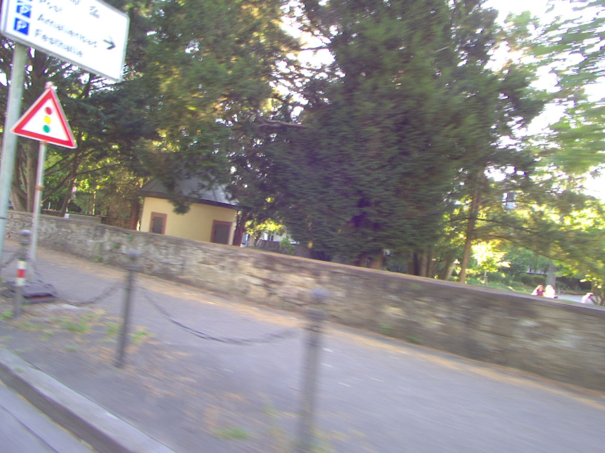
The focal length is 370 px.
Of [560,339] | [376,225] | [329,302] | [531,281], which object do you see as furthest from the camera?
[531,281]

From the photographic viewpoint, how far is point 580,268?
13457 millimetres

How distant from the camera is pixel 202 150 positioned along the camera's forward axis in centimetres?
773

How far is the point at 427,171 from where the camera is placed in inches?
344

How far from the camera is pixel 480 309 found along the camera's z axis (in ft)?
15.8

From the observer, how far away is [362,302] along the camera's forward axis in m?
5.59

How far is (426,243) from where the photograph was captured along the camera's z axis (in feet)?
28.8

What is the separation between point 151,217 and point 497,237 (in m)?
13.8

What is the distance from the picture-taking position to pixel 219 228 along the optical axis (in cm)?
1513

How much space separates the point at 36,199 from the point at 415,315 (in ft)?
46.5

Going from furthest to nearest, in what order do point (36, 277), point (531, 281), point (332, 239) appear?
point (531, 281) > point (332, 239) > point (36, 277)

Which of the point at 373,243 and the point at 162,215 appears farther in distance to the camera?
the point at 162,215

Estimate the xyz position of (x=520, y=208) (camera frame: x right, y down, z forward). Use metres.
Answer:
(10.59, -0.82, 18.59)

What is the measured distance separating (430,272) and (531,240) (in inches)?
156

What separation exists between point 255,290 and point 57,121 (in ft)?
12.9

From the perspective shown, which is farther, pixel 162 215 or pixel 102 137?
pixel 162 215

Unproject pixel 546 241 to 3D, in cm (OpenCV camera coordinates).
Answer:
(832, 50, 1301)

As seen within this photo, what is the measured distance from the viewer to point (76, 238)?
964cm

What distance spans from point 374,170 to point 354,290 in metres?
3.39

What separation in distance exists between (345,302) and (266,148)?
5.99m

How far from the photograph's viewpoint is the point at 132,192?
2182 centimetres

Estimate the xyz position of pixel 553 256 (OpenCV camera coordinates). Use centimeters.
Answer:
(920, 107, 1405)

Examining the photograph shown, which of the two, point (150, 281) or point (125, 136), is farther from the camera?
point (125, 136)
